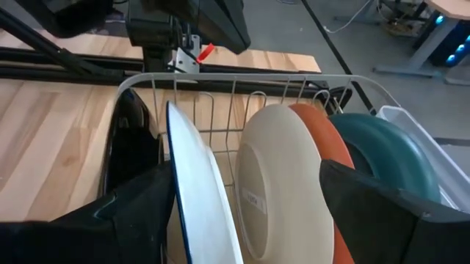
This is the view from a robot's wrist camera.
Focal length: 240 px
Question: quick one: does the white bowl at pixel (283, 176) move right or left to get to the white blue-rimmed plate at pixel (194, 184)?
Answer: left

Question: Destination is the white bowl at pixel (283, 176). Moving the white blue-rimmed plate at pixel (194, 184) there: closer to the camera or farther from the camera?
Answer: farther

